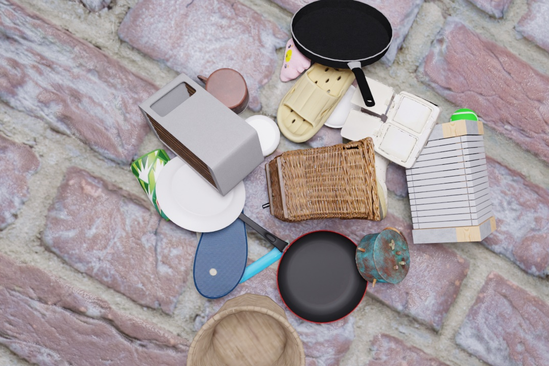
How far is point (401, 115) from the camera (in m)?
0.938
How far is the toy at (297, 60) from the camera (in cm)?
105.6
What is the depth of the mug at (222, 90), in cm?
102.6
